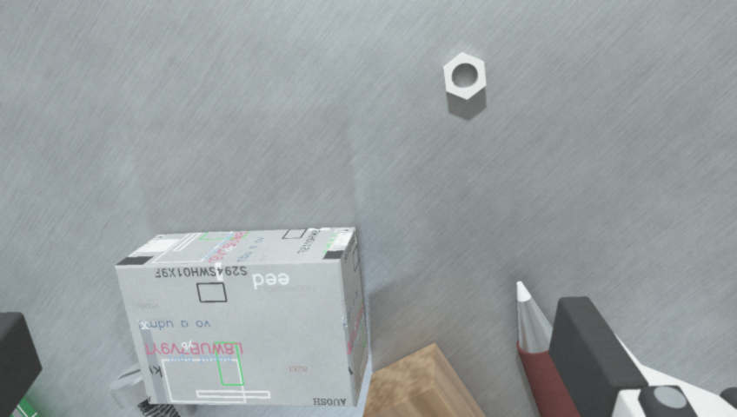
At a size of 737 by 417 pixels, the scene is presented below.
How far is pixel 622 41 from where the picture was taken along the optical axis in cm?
17.1

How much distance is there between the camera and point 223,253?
188mm

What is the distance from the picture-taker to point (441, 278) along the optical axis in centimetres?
20.4

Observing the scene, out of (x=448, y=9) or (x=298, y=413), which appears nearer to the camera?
(x=448, y=9)

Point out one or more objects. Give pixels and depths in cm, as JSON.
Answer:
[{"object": "nut", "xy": [477, 83], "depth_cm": 17.4}, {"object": "bolt", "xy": [135, 393], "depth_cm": 21.4}, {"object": "box", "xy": [248, 317], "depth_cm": 18.4}]

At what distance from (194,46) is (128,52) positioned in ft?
0.084

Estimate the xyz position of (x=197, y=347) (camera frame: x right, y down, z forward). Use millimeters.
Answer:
(-61, 50, 190)

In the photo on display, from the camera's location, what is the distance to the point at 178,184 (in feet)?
0.680

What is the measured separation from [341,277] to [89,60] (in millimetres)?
123

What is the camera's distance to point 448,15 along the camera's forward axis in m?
0.175

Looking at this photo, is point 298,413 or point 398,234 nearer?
point 398,234

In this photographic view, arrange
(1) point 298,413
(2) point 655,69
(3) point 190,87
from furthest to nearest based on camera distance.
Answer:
(1) point 298,413 → (3) point 190,87 → (2) point 655,69

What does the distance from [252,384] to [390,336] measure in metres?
0.057

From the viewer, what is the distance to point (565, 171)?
0.186m

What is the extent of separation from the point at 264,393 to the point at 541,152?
12.9cm

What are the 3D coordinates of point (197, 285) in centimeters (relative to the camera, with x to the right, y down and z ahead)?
(-5.8, 2.6, 18.2)

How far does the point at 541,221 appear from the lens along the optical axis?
0.192 metres

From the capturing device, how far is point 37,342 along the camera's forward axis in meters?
0.241
